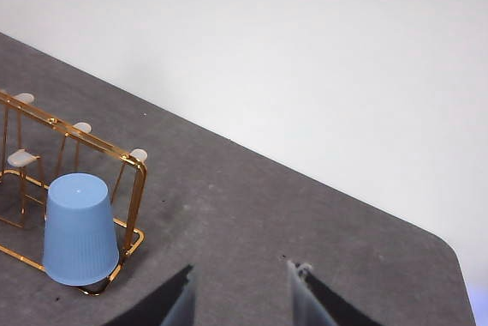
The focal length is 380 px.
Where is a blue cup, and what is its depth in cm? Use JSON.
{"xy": [80, 247], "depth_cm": 40.5}
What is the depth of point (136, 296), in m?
0.50
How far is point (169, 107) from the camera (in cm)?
87.1
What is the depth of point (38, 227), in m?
0.52
